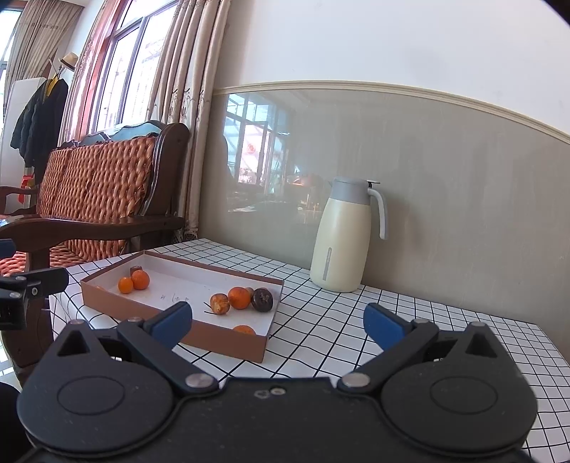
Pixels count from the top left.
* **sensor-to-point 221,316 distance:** 438 millimeters
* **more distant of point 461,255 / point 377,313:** Point 461,255
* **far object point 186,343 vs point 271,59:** Point 271,59
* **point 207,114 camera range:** 854 millimeters
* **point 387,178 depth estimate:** 657 millimeters
